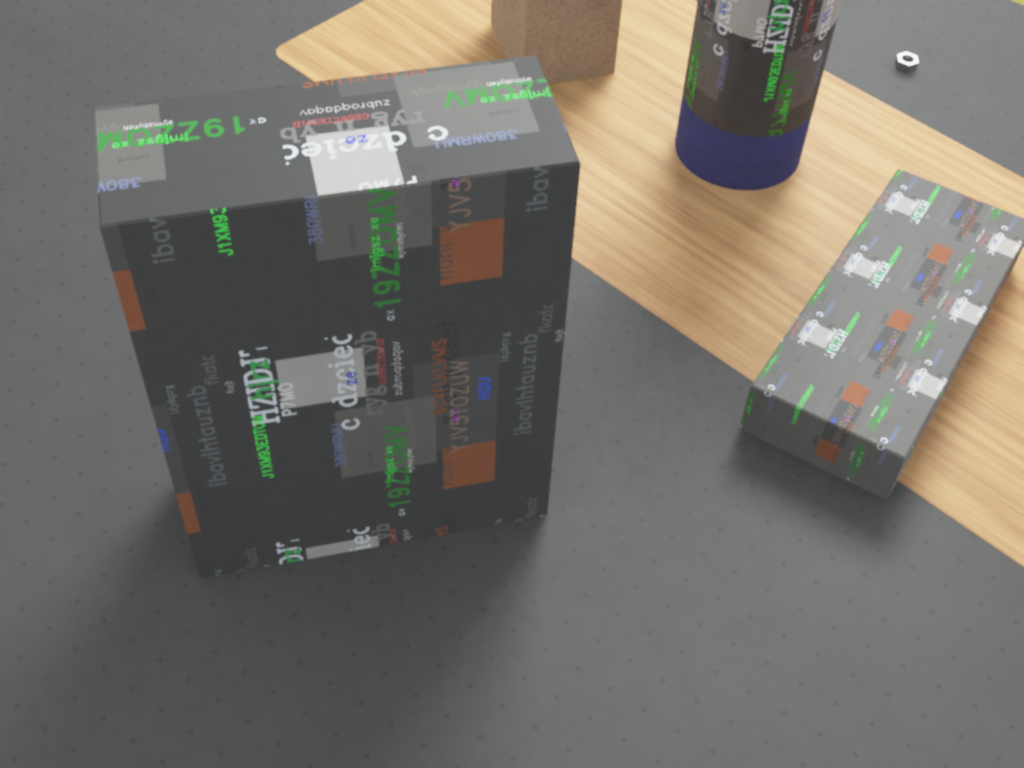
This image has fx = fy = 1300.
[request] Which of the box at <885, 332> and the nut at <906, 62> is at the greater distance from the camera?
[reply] nut
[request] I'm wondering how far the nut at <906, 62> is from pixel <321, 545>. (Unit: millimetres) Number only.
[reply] 507
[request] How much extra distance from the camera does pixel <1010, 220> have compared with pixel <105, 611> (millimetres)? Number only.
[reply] 132
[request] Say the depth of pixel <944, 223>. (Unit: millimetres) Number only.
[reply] 702
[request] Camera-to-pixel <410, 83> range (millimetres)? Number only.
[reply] 472
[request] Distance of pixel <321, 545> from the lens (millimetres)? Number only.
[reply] 587
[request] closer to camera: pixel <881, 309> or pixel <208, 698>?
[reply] pixel <208, 698>
